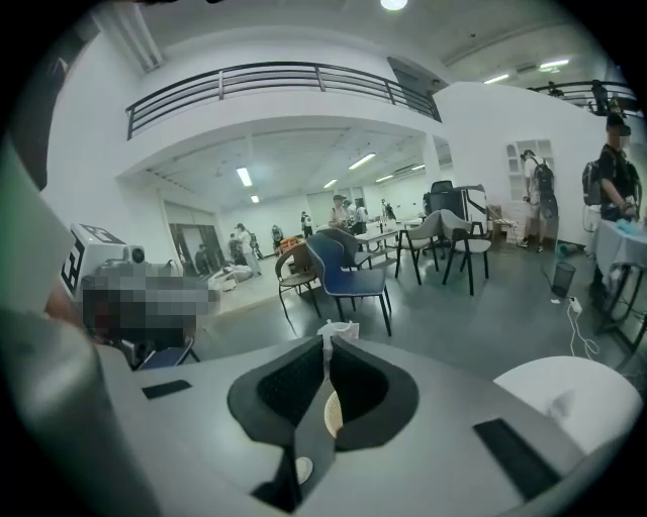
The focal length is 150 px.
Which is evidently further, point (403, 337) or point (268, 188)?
point (268, 188)

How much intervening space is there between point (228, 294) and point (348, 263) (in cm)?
334.5

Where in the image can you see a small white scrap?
(336, 330)

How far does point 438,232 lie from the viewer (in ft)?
4.885

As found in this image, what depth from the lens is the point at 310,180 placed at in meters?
4.986

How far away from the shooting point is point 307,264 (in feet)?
6.171

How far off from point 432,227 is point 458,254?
4.152 feet

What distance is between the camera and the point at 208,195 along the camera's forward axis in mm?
3765

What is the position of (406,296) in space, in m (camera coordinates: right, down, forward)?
(0.877, 0.382, 1.520)

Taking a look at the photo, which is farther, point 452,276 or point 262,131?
point 262,131

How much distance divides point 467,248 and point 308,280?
1.557 meters

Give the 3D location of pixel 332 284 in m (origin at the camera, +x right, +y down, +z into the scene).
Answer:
(0.049, 0.182, 1.188)

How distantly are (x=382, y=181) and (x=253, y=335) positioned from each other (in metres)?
5.928

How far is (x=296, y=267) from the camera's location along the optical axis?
1.887 m

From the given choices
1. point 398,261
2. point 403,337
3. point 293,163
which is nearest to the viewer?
point 403,337

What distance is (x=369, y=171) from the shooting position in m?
4.762

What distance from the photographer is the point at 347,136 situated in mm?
2758

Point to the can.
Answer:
(331,414)

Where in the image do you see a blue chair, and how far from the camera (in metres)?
(349, 273), 1.354 metres

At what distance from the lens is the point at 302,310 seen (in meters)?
1.777
